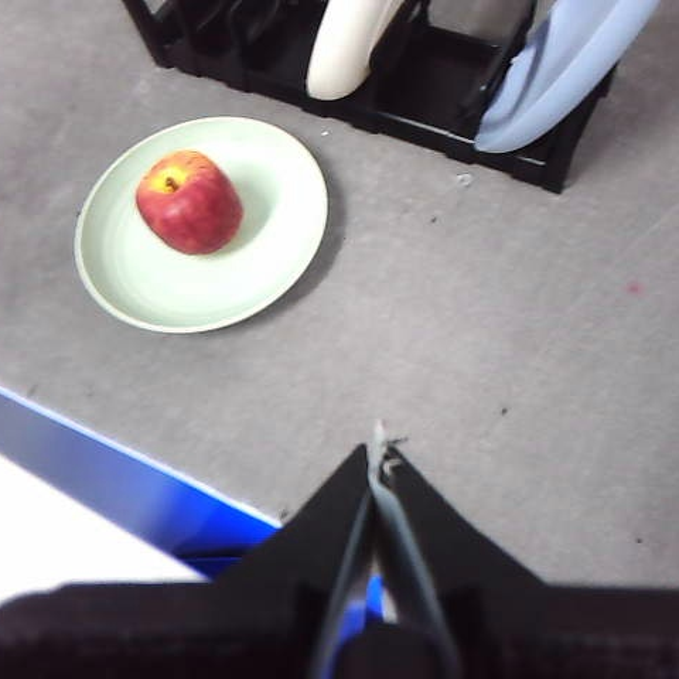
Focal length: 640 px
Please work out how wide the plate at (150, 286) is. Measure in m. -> around 0.195 m
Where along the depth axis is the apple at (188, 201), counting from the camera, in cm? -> around 45.1 cm
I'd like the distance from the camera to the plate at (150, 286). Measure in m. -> around 0.496 m
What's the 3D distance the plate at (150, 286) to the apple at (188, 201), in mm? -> around 84 mm
